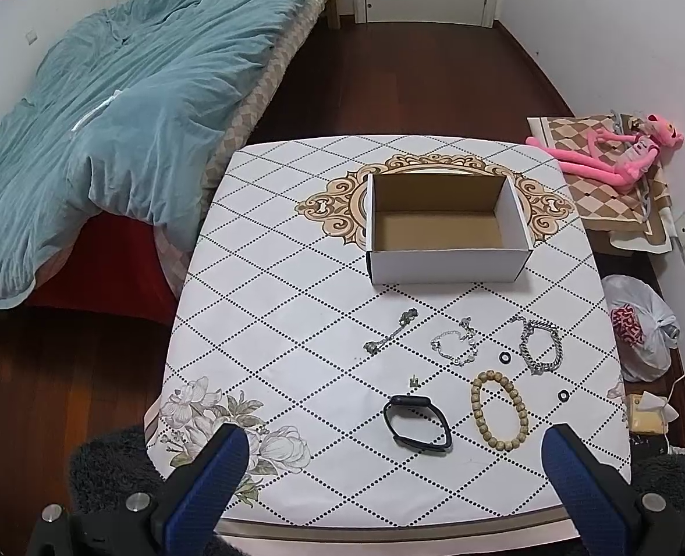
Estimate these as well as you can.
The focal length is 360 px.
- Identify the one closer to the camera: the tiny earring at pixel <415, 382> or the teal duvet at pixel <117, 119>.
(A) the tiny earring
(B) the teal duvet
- A
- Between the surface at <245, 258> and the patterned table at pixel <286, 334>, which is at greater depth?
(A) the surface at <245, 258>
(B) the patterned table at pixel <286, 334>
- A
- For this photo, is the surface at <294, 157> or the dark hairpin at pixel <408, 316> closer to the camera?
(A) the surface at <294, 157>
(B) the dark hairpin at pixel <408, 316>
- B
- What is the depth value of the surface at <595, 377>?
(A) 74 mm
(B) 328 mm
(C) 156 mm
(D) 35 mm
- B
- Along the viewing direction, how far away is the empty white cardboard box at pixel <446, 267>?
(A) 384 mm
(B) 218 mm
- A
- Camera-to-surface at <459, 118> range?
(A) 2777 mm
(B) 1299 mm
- B
